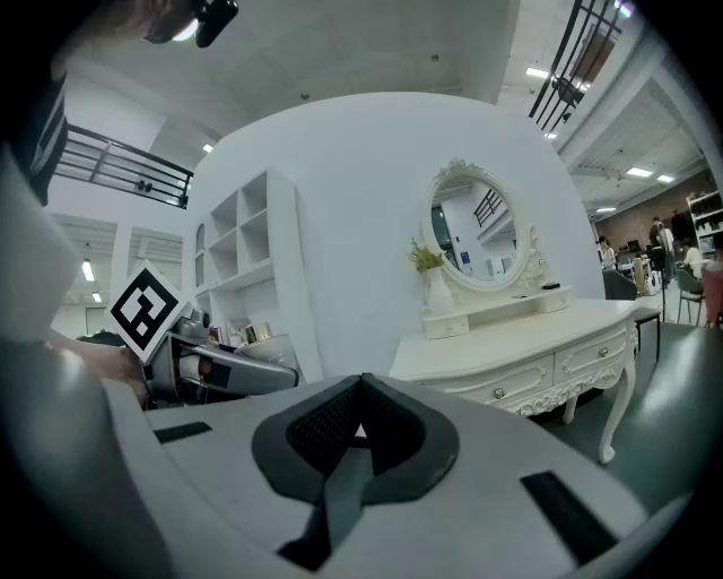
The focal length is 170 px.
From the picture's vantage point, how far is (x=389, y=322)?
871mm

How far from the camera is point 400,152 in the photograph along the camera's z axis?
0.859 meters

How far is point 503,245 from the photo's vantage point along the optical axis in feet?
2.382

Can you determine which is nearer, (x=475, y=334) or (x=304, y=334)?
(x=475, y=334)

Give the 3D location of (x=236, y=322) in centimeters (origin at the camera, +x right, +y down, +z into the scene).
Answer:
(-92.4, 24.6, 107.9)

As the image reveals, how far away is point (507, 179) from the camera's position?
678mm

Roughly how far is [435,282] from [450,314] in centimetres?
14.6

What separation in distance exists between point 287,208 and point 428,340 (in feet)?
3.539

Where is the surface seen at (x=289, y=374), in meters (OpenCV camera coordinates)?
(-0.068, 0.080, 0.144)

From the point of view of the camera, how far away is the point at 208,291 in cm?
99.3

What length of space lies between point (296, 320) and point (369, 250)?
21.32 inches

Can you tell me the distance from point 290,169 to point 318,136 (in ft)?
1.104

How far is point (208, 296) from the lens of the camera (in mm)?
1027

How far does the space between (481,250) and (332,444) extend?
99.3 centimetres

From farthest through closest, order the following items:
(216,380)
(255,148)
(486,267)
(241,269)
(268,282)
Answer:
(255,148) > (268,282) > (241,269) > (486,267) > (216,380)

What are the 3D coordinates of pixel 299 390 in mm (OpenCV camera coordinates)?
(-33, 53, 79)

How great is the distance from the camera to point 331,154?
99.5cm

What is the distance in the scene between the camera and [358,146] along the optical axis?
936 millimetres

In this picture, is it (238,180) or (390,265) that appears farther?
(238,180)

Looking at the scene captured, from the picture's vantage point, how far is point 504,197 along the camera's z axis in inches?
26.00

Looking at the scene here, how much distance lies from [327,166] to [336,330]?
107.3 cm

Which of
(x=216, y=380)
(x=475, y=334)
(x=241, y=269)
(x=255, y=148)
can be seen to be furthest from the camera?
(x=255, y=148)

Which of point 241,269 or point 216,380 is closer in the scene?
point 216,380
